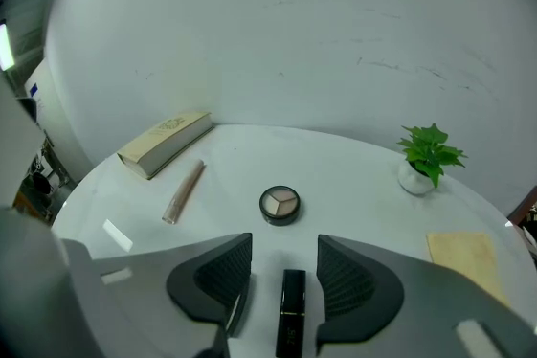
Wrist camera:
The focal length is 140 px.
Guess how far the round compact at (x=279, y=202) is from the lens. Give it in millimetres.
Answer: Approx. 171 mm
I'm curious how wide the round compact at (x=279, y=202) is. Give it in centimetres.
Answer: Approx. 4.8 cm
